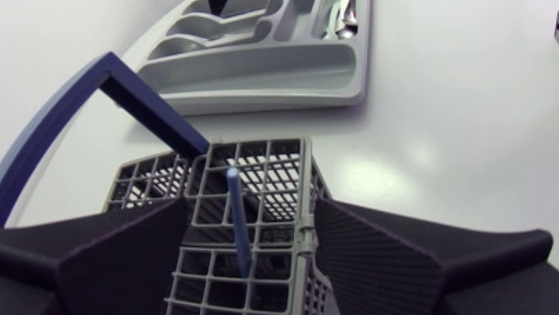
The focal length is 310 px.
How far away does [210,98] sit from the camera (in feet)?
1.144

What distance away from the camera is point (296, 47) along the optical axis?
0.356 m

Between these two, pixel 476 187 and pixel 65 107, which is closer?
pixel 65 107

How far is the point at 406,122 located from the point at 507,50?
166mm

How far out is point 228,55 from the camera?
1.299 ft

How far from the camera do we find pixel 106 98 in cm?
57.9

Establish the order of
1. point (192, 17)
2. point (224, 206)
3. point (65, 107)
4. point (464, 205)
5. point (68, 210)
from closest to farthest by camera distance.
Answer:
1. point (65, 107)
2. point (224, 206)
3. point (464, 205)
4. point (68, 210)
5. point (192, 17)

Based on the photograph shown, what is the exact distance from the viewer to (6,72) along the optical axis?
17.43 inches

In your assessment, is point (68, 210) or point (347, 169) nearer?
point (347, 169)

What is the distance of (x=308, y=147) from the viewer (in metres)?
0.165

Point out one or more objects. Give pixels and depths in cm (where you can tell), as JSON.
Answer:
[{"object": "cutlery basket", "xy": [149, 177], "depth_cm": 19.7}, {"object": "blue-handled utensil", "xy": [235, 209]}]

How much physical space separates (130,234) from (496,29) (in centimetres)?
42.4

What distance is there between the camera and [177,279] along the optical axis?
0.143m

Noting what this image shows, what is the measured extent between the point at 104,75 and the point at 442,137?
0.892 ft

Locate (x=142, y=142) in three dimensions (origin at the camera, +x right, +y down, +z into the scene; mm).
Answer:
(-202, -19, 434)

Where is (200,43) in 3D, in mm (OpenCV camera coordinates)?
(-128, -186, 476)

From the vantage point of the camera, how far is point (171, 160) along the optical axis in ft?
0.641

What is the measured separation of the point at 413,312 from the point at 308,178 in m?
0.105
